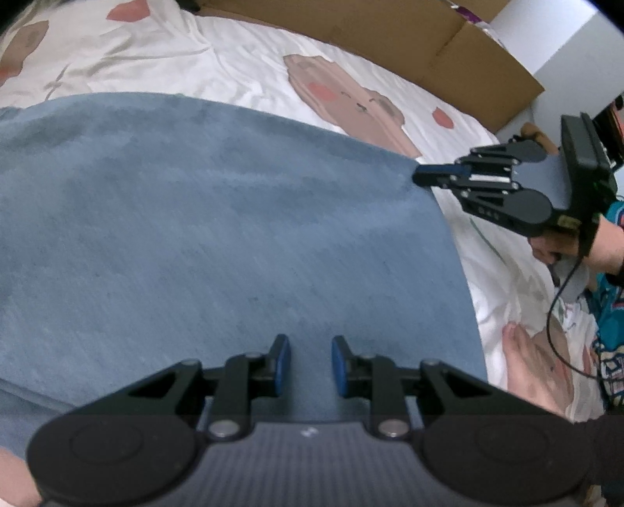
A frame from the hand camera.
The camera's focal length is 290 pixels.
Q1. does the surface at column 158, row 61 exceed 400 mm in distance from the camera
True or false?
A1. False

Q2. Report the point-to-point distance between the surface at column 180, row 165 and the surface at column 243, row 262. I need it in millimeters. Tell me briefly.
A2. 84 mm or so.

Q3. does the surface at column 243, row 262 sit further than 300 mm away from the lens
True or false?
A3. False

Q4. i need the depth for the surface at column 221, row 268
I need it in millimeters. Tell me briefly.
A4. 157 mm or so.

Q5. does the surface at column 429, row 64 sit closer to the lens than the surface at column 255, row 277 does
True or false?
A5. False

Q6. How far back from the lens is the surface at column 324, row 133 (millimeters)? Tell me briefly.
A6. About 226 mm.

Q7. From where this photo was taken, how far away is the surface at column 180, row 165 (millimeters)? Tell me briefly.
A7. Looks like 171 mm.

